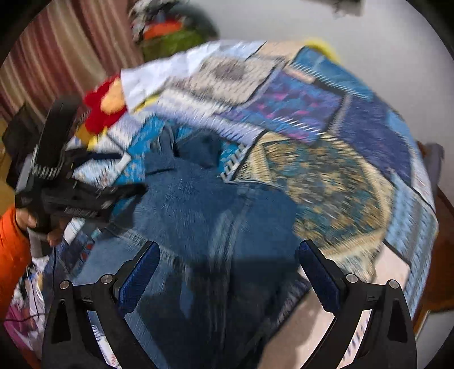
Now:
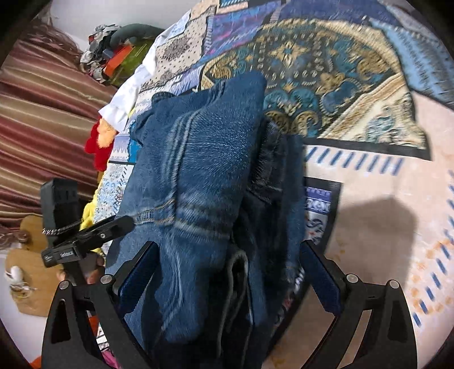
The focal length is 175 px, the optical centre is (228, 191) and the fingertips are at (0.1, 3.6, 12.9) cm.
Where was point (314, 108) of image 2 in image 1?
[322, 233]
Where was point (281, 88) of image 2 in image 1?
[313, 208]
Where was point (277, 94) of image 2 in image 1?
[308, 210]
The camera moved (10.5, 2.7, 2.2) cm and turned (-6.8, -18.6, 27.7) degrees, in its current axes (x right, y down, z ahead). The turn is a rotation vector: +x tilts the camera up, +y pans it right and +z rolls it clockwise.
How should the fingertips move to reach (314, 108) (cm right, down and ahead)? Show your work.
Same point in image 1: (322, 233)
Lens distortion: too large to triangulate
Estimated depth ≈ 11.8 cm
Right of the camera ≈ 7.0 cm
Down from the camera ≈ -6.7 cm
From the fingertips = (right, down, depth) - fingertips = (7.0, -6.7, 11.8) - (0.1, 3.6, 12.9) = (6.9, -10.3, -1.1) cm
Between the fingers? no
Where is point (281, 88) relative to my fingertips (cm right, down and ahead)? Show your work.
Same point in image 1: (313, 208)
Lens distortion: noticeable, but triangulation still works here
With the camera's turn undone = (313, 208) rotated by (6.8, 18.6, -27.7) degrees = (391, 121)
Parallax in x = 391 - 281 = 110 px
Pixels from centre = 391 - 228 = 163 px
Depth = (focal length * move right - pixels from centre * move ahead) / parallax = (175 * 10.5 - 163 * 2.2) / 110 = (1837.5 - 358.6) / 110 = 1478.9 / 110 = 13.4 cm
Right of the camera ≈ 4.9 cm
Down from the camera ≈ -9.3 cm
From the fingertips = (right, down, depth) - fingertips = (4.9, -9.3, 13.4) - (0.1, 3.6, 12.9) = (4.8, -12.9, 0.5) cm
Between the fingers? no
